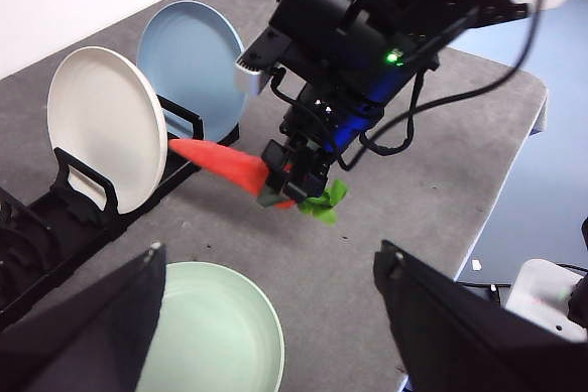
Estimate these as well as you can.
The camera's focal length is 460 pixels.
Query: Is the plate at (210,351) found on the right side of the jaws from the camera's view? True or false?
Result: false
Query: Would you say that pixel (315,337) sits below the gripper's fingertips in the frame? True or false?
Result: true
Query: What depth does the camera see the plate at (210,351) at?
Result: approximately 0.461 meters
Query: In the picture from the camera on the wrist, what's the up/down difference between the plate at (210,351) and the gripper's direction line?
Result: down by 0.265 meters
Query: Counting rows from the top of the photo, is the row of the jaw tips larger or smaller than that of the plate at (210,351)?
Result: smaller
